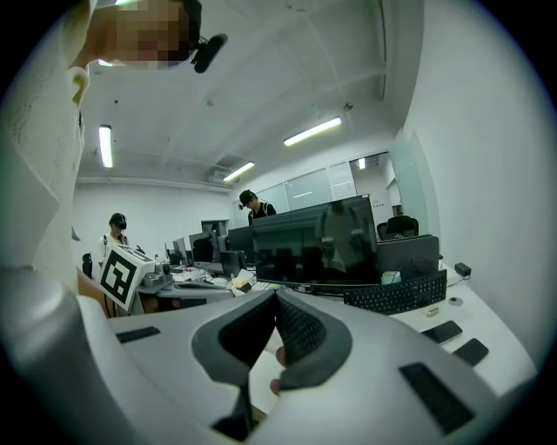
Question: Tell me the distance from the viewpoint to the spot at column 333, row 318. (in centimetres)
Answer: 5.8 cm

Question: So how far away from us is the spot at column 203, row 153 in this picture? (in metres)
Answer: 3.091 m

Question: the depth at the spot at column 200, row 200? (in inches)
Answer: 154.9 in

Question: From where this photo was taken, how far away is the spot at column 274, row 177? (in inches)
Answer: 139.8 in

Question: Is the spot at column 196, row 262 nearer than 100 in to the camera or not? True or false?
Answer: true

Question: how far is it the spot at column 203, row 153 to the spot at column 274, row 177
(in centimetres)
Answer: 213.7 cm

